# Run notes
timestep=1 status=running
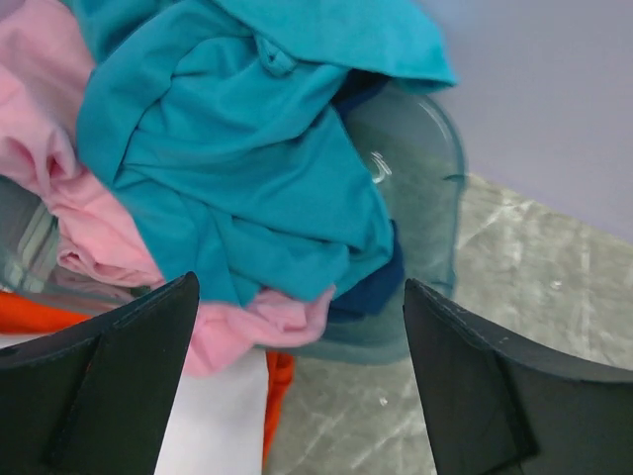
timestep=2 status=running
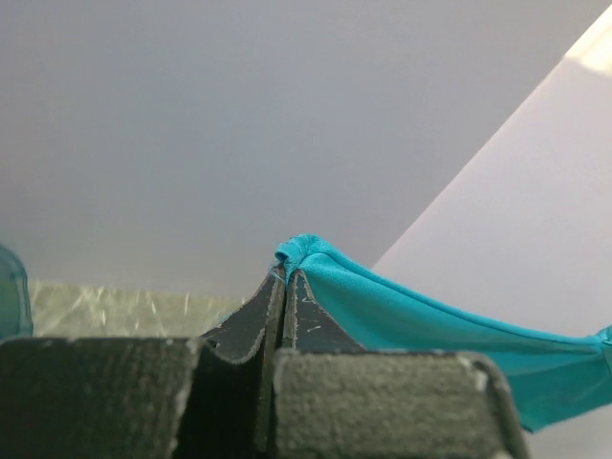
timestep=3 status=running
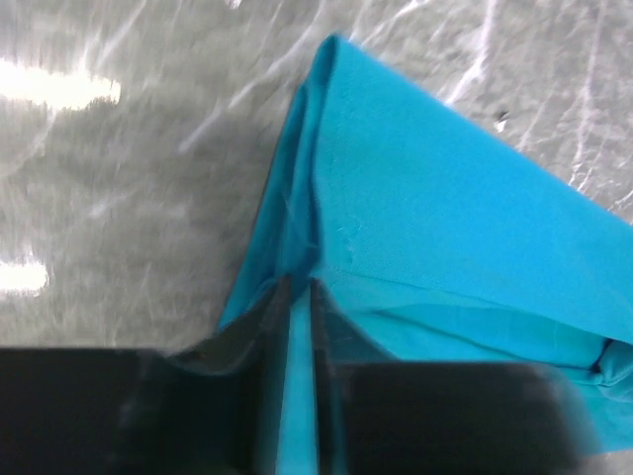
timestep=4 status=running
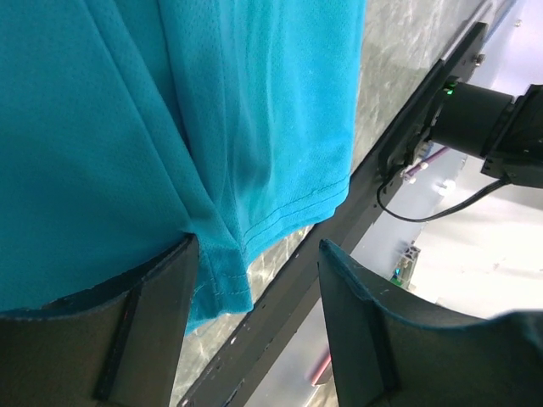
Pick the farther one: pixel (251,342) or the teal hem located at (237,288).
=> pixel (251,342)
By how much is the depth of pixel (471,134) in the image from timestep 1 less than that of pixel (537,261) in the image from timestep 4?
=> 0.666 m
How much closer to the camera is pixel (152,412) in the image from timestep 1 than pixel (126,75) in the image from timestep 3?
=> 0.037 m
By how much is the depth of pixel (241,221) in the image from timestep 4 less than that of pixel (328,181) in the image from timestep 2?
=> 0.632 m
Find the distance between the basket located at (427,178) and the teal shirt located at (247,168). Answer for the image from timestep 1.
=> 0.177 m
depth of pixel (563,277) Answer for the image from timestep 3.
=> 0.313 m
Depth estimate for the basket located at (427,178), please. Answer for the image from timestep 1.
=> 0.372 m
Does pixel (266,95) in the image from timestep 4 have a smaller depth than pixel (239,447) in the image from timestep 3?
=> nope
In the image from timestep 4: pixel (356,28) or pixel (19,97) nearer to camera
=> pixel (19,97)
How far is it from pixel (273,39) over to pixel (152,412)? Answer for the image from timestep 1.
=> 0.232 m
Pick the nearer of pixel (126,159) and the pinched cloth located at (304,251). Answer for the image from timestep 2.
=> the pinched cloth located at (304,251)
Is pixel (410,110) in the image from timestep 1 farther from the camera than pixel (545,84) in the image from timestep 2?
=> nope
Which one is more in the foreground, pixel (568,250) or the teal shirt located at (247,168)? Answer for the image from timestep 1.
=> the teal shirt located at (247,168)
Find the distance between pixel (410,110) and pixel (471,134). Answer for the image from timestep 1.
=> 0.083 m
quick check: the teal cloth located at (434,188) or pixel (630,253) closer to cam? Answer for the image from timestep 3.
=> the teal cloth located at (434,188)
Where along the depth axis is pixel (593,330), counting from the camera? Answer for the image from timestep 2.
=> 0.715 m
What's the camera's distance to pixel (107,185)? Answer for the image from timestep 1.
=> 0.291 m
